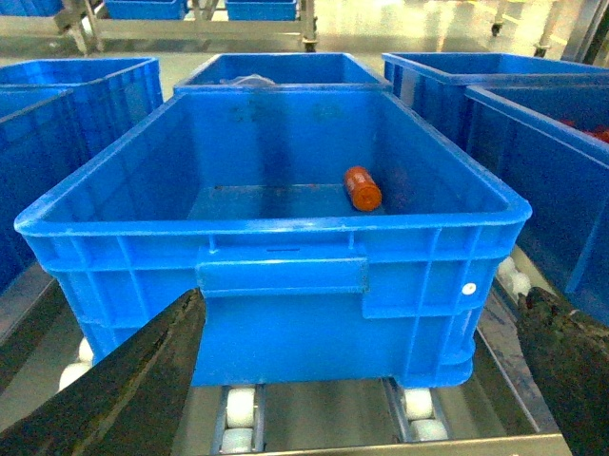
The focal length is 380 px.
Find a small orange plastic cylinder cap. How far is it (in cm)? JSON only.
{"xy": [364, 194], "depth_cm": 55.4}
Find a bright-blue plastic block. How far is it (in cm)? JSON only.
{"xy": [221, 197], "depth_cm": 62.2}
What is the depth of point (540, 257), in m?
0.47
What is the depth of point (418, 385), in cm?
30.2
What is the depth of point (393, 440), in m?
0.30
